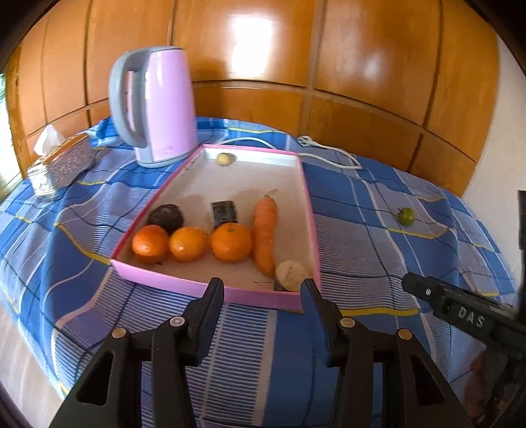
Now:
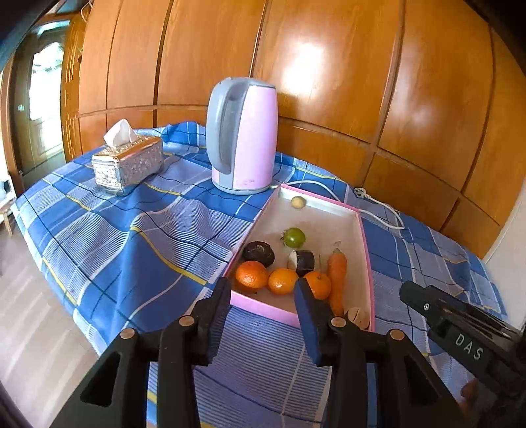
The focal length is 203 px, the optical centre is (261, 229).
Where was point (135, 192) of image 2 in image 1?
[67, 192]
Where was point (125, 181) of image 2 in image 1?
[56, 184]
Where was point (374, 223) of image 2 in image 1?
[323, 167]
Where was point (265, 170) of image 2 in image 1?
[185, 133]
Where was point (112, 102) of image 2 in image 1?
[51, 115]
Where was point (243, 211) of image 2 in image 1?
[163, 181]
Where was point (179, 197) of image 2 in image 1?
[104, 184]
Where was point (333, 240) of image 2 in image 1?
[267, 189]
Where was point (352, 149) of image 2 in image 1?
[287, 97]
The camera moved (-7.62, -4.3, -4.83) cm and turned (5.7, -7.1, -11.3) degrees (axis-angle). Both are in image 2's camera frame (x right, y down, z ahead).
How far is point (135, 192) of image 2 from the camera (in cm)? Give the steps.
Match in image 1: (67, 192)
Lens distortion: too large to triangulate
Depth ≈ 37.5 cm
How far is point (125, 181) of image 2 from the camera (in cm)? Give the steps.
Match in image 1: (56, 184)
Lens distortion: too large to triangulate
Depth ≈ 36.0 cm
